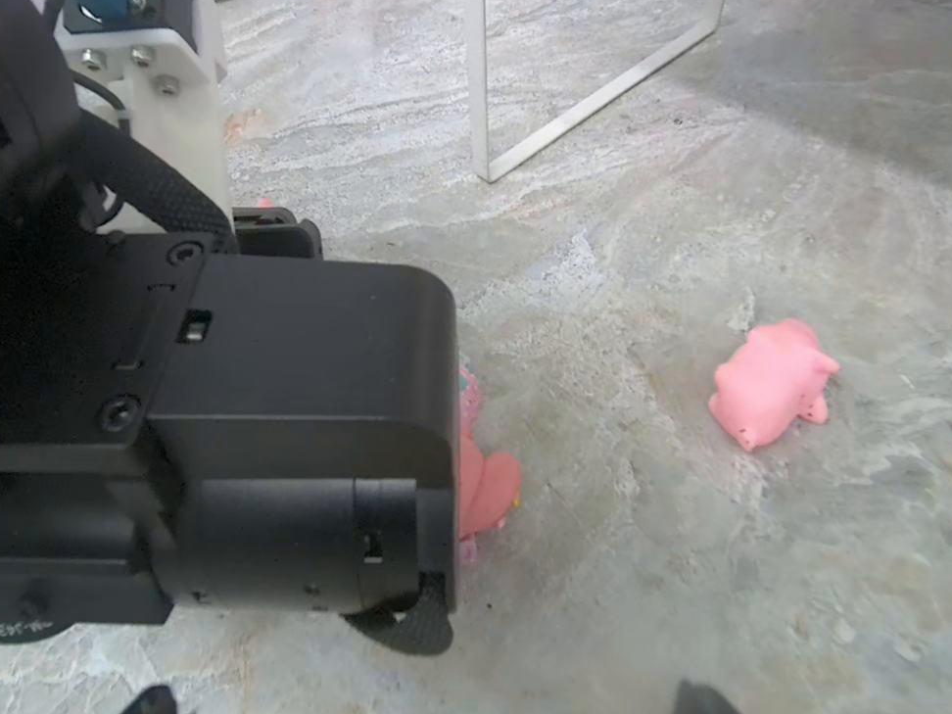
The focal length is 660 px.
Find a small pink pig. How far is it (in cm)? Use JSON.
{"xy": [768, 385], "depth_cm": 22.2}
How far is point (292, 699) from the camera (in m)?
0.202
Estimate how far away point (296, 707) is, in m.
0.201
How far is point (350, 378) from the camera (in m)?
0.108
